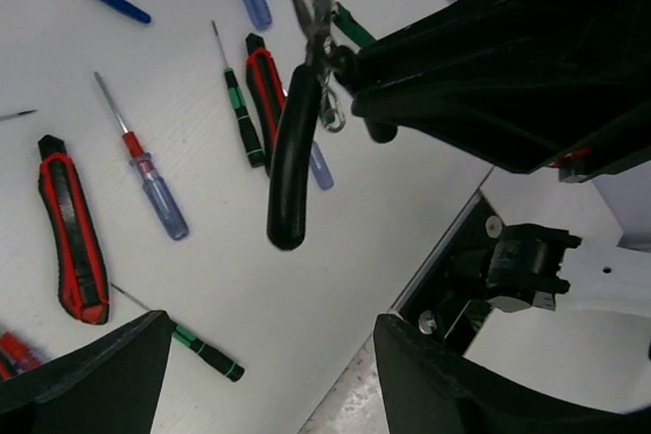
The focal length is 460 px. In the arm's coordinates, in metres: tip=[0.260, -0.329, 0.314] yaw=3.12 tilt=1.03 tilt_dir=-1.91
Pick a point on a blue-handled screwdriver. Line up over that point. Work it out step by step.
Blue-handled screwdriver: pixel (156, 190)
Going straight down, the gripper lands at: (133, 307)
Gap right in the picture ≈ 0.014 m
Gap up in the picture ≈ 0.102 m
Picture right, in the arm's axes = (cos(yaw), sin(yaw)) = (cos(3.12), sin(3.12)) = (-1.000, 0.022)
Picture up, in the arm's axes = (-sin(yaw), cos(yaw)) = (-0.022, -1.000)
Move = gap right × picture right + gap up × picture up = 0.014 × (-1.000, 0.022) + 0.102 × (-0.022, -1.000) = (-0.016, -0.102) m
Goal = tip + move = (0.260, -0.329) + (-0.016, -0.102) = (0.244, -0.431) m
Length of the move = √((-0.016)² + (-0.102)²) = 0.103 m
Already lined up (within 0.02 m)? 0.103 ≥ 0.02, so no
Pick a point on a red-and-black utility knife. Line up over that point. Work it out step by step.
Red-and-black utility knife: pixel (84, 284)
Going straight down, the gripper lands at: (133, 307)
Gap right in the picture ≈ -0.042 m
Gap up in the picture ≈ 0.019 m
Picture right, in the arm's axes = (cos(yaw), sin(yaw)) = (cos(3.12), sin(3.12)) = (-1.000, 0.022)
Picture up, in the arm's axes = (-sin(yaw), cos(yaw)) = (-0.022, -1.000)
Move = gap right × picture right + gap up × picture up = -0.042 × (-1.000, 0.022) + 0.019 × (-0.022, -1.000) = (0.042, -0.020) m
Goal = tip + move = (0.260, -0.329) + (0.042, -0.020) = (0.302, -0.349) m
Length of the move = √(0.042² + (-0.020)²) = 0.047 m
Already lined up (within 0.02 m)? 0.047 ≥ 0.02, so no
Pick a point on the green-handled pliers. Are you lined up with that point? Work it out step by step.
Green-handled pliers: pixel (343, 19)
Going straight down, the gripper lands at: (133, 307)
Gap right in the picture ≈ 0.202 m
Gap up in the picture ≈ 0.309 m
Picture right, in the arm's axes = (cos(yaw), sin(yaw)) = (cos(3.12), sin(3.12)) = (-1.000, 0.022)
Picture up, in the arm's axes = (-sin(yaw), cos(yaw)) = (-0.022, -1.000)
Move = gap right × picture right + gap up × picture up = 0.202 × (-1.000, 0.022) + 0.309 × (-0.022, -1.000) = (-0.209, -0.305) m
Goal = tip + move = (0.260, -0.329) + (-0.209, -0.305) = (0.051, -0.634) m
Length of the move = √((-0.209)² + (-0.305)²) = 0.370 m
Lined up (within 0.02 m)? 0.370 ≥ 0.02, so no
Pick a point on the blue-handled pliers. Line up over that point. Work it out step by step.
Blue-handled pliers: pixel (118, 4)
Going straight down, the gripper lands at: (133, 307)
Gap right in the picture ≈ -0.025 m
Gap up in the picture ≈ 0.264 m
Picture right, in the arm's axes = (cos(yaw), sin(yaw)) = (cos(3.12), sin(3.12)) = (-1.000, 0.022)
Picture up, in the arm's axes = (-sin(yaw), cos(yaw)) = (-0.022, -1.000)
Move = gap right × picture right + gap up × picture up = -0.025 × (-1.000, 0.022) + 0.264 × (-0.022, -1.000) = (0.019, -0.265) m
Goal = tip + move = (0.260, -0.329) + (0.019, -0.265) = (0.279, -0.594) m
Length of the move = √(0.019² + (-0.265)²) = 0.266 m
Already lined up (within 0.02 m)? 0.266 ≥ 0.02, so no
